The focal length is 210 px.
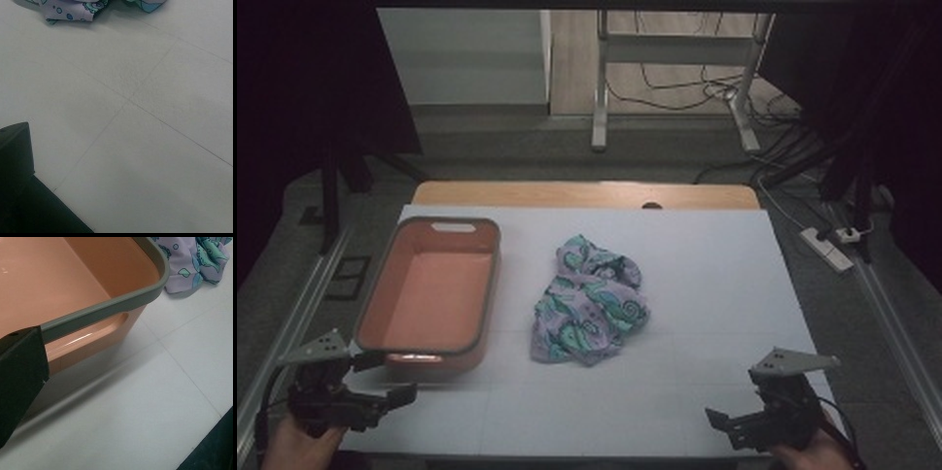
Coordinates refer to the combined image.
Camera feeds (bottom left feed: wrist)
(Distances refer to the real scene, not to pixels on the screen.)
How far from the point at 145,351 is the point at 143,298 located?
88 mm

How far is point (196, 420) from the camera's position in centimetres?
20.1

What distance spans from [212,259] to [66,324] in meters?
0.269

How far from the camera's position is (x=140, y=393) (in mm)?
202

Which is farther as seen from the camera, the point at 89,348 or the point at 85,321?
the point at 89,348

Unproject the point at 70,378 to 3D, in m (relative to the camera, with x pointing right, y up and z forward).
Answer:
(-0.041, -0.022, 0.195)

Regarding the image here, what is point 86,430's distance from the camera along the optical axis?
0.176 metres

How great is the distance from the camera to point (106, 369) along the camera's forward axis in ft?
0.677

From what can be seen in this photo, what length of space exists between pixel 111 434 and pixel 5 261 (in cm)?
21.2

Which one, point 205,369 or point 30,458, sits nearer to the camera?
point 30,458

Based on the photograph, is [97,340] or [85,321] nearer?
[85,321]

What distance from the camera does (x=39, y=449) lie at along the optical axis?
0.164 metres

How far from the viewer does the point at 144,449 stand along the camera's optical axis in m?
0.178

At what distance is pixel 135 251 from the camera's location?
0.189m

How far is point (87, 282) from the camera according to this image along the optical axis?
0.253 metres

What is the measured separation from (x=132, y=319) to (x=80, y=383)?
74 mm

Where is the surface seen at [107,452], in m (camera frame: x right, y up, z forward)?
(-0.007, -0.080, 0.171)

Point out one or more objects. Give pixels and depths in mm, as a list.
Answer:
- cloth (193,261): 256 mm
